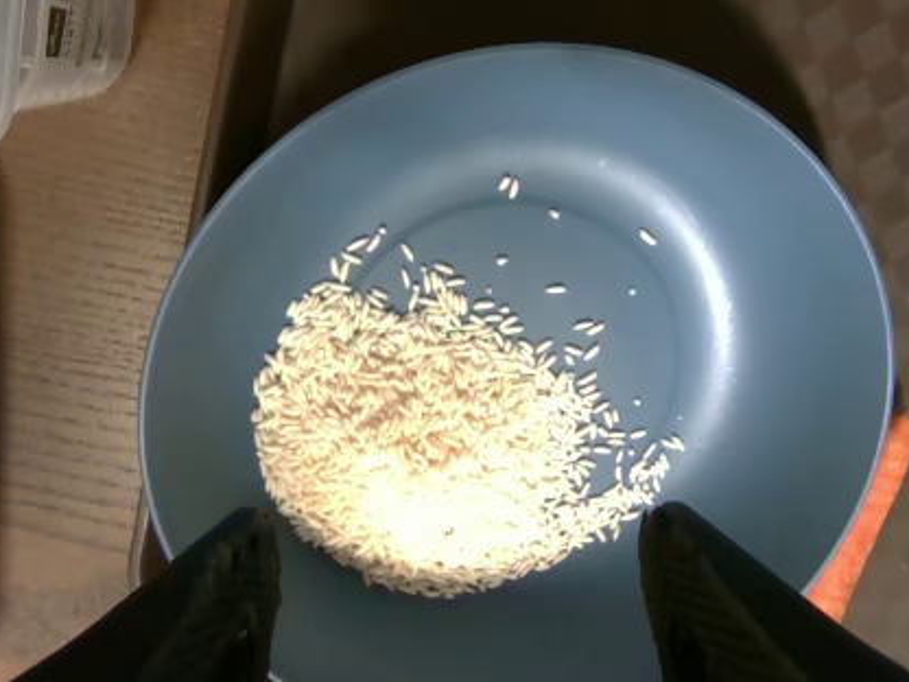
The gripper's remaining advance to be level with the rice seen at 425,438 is 0.11 m.
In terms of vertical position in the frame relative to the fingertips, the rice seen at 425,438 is further up.
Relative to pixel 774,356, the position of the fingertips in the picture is lower.
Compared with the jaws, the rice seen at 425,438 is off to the left.
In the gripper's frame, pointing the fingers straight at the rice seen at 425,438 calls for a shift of 0.01 m left and 0.07 m down.
